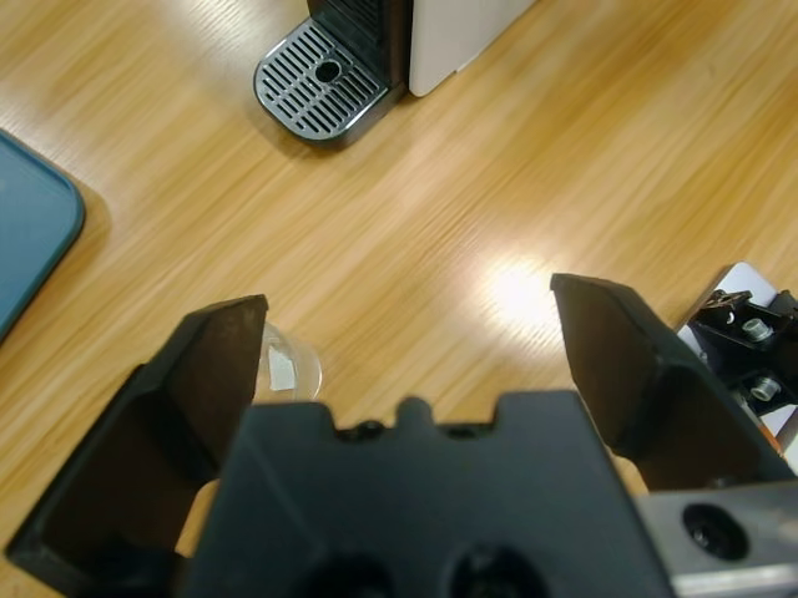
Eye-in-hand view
Jaw opening for the drip tray (millimeters)? Just the number.
86
Range to the drip tray (millimeters)? Just the number.
271
